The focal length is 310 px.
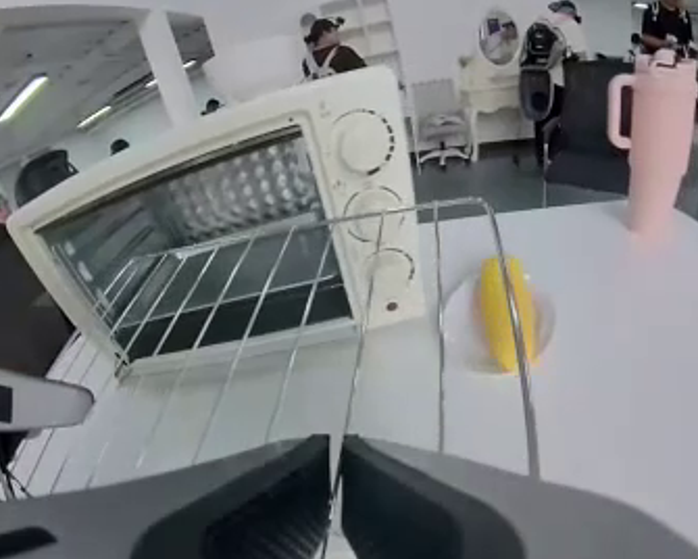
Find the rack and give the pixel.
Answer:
(434, 322)

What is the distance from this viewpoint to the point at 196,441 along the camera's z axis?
274mm

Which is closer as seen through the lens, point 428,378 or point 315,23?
point 428,378

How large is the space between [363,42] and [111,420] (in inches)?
149.67

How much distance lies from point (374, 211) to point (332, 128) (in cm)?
7.9

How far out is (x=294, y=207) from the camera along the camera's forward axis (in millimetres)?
524

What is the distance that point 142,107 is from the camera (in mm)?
3910

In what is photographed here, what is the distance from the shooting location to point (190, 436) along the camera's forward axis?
0.279m

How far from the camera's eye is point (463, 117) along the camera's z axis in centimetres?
310.9

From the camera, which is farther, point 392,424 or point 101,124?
point 101,124

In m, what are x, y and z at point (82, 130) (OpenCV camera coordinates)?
(-4.483, -2.551, 3.966)

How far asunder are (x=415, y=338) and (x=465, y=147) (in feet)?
11.526

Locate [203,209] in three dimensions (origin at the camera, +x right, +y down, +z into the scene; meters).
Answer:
(-0.256, -0.124, 0.511)

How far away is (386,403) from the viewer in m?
0.285

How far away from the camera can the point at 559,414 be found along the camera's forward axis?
0.234 metres

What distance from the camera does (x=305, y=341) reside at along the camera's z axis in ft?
1.173

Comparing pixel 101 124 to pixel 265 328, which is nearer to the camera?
pixel 265 328

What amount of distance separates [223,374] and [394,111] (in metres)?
0.326
